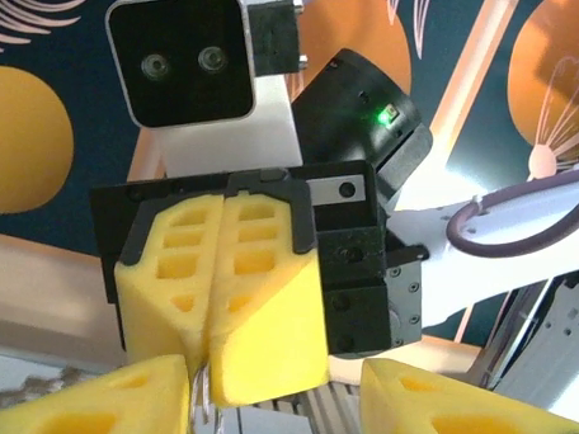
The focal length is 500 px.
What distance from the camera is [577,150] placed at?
71.4 cm

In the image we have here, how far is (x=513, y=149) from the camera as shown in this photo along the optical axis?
0.69m

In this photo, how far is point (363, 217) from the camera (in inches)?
7.34

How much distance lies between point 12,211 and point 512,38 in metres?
0.66

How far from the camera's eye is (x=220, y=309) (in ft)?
0.34

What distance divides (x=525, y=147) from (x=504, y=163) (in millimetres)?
34

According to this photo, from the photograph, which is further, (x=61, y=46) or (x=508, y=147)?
(x=508, y=147)

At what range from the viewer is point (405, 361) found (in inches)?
31.06

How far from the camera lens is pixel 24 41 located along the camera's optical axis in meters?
0.53

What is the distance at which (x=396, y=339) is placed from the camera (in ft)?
0.94

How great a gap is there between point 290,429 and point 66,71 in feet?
1.68

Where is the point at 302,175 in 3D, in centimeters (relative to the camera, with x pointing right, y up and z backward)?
(0.5, 1.5, -18.1)

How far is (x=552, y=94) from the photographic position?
674mm

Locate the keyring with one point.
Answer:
(199, 429)

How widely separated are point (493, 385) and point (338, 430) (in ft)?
0.89

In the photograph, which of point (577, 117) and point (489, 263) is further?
point (577, 117)

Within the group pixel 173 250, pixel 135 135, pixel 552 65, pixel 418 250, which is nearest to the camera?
pixel 173 250

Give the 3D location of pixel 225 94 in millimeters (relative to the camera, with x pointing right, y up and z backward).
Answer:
(-22, 41, -167)
